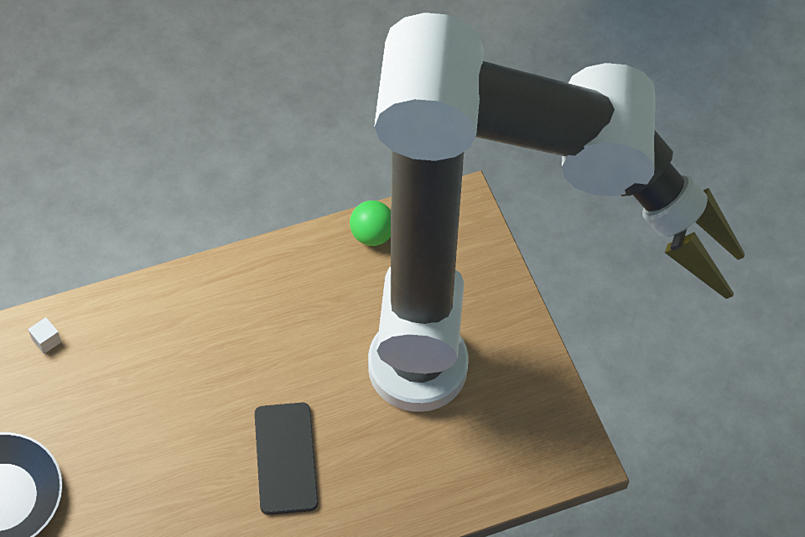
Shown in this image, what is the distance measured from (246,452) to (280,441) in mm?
49

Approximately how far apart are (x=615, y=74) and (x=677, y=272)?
1.49 meters

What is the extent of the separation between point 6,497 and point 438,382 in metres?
0.60

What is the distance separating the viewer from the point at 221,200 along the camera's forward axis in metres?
3.32

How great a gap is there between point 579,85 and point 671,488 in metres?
1.36

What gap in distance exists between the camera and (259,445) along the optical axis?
2134 millimetres

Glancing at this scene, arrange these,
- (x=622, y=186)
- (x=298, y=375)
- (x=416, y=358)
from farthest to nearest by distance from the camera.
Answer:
(x=298, y=375), (x=416, y=358), (x=622, y=186)

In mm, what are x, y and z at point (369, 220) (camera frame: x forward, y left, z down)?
(2263, 48, -70)

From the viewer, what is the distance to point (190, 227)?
10.780 feet

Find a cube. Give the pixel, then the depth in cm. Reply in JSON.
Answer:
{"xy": [44, 336], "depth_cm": 219.0}

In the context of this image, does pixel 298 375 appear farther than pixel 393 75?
Yes

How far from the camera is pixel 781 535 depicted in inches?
116.20

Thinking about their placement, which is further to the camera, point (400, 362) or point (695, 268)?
point (400, 362)

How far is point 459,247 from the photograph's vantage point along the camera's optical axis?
2.32m

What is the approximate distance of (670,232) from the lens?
6.120 feet

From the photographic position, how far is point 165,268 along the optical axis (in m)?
2.29

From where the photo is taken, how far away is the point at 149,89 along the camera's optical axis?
3.48 m

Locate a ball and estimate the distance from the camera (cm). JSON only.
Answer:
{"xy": [371, 222], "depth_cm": 226.3}

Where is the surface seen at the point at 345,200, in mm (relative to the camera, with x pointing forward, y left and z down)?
(3330, 121, -146)
